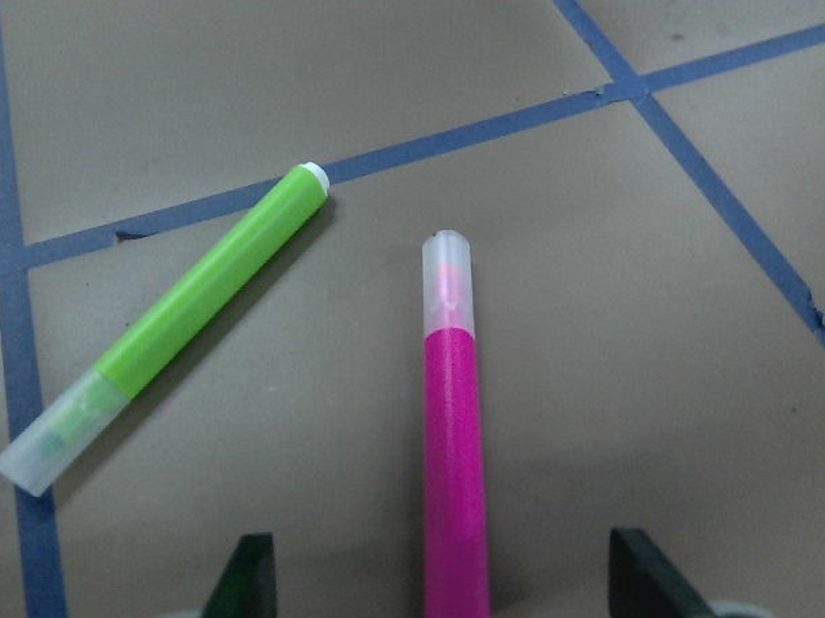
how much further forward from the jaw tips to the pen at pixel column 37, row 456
about 0.5 in
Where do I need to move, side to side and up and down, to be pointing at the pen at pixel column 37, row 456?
left: 4.3 in, then up: 0.8 in
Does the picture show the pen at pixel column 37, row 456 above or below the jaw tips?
above
